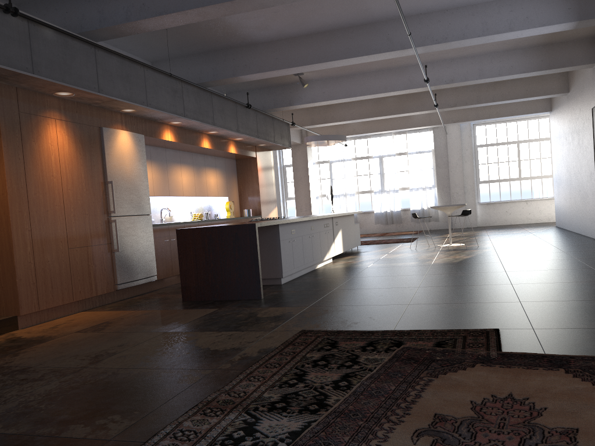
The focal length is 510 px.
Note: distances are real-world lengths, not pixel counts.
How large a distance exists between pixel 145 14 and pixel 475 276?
209 inches

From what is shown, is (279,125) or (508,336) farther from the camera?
(279,125)

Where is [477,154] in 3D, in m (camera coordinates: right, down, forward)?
(5.81, -2.93, 18.94)

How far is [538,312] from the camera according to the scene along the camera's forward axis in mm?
4579

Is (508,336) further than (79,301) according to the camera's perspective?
No

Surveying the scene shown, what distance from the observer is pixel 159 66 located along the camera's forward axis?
366 inches

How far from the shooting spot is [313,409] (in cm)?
271

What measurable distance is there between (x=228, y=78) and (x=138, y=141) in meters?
2.09

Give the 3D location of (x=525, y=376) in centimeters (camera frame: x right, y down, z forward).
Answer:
(117, 81, 292)

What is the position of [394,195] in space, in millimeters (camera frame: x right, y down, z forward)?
(2833, -1450, 19492)

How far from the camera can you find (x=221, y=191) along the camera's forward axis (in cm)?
1164

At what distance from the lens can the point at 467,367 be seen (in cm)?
318

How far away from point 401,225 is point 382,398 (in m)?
17.1

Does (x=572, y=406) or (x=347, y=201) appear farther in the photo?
(x=347, y=201)

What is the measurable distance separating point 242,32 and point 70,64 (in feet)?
9.88

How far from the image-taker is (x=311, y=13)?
7.59 metres

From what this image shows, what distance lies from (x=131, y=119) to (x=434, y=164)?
44.4 feet

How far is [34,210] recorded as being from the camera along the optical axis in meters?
5.94

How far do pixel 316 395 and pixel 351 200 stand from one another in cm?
1725

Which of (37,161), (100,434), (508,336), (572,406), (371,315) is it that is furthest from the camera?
(37,161)

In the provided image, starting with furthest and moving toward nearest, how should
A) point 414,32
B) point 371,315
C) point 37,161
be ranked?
point 414,32 → point 37,161 → point 371,315

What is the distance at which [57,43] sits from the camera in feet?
19.0

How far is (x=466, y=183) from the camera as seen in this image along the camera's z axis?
18857 millimetres
